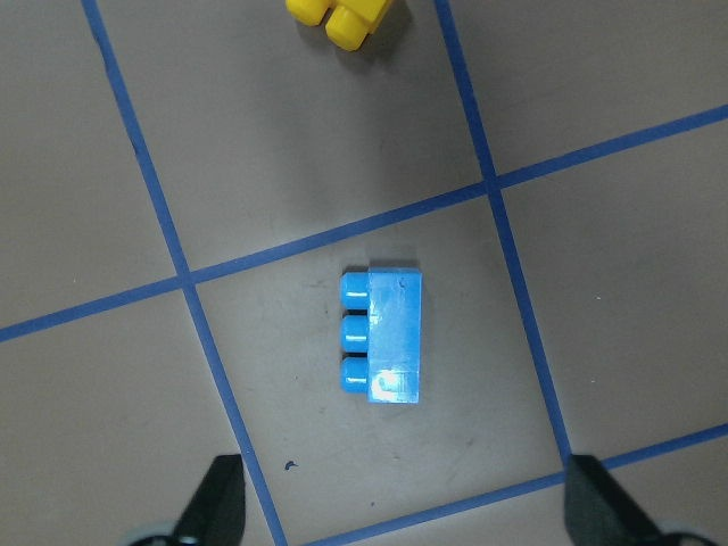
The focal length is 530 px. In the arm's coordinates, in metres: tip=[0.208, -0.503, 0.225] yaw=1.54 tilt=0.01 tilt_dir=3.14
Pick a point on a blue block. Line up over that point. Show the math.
Blue block: at (385, 332)
Where the gripper would land: (387, 326)
Gap right in the image ≈ -0.002 m
Gap up in the image ≈ -0.004 m
Image right, in the arm's axes = (cos(yaw), sin(yaw)) = (cos(1.54), sin(1.54)) = (0.031, 1.000)
Image up, in the arm's axes = (-sin(yaw), cos(yaw)) = (-1.000, 0.031)
Move = gap right × image right + gap up × image up = -0.002 × (0.031, 1.000) + (-0.004) × (-1.000, 0.031) = (0.004, -0.002) m
Target = tip + move = (0.208, -0.503) + (0.004, -0.002) = (0.212, -0.505) m
Length of the move = √(0.004² + (-0.002)²) = 0.004 m
Already lined up (within 0.02 m)? 0.004 < 0.02, so yes
